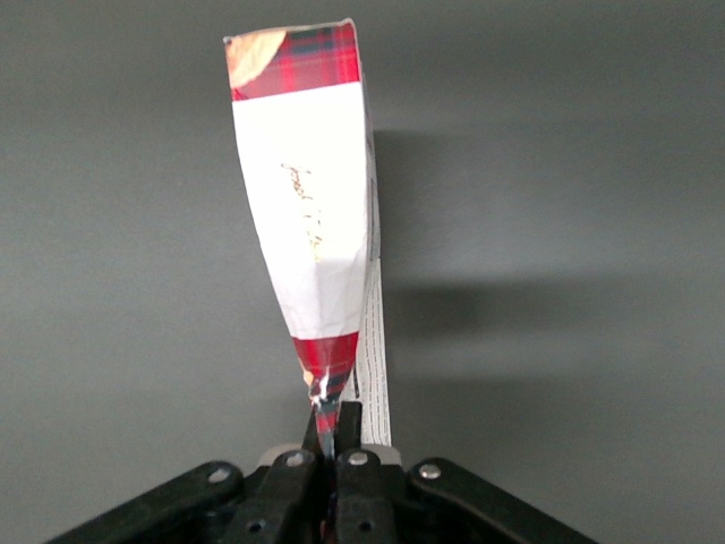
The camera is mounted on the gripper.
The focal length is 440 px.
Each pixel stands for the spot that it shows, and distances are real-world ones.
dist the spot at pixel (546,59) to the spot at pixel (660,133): 3 inches
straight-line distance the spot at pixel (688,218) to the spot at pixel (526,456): 6 inches
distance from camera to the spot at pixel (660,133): 9 inches
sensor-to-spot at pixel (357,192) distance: 4 inches
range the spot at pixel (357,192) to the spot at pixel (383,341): 6 inches
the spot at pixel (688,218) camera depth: 9 inches
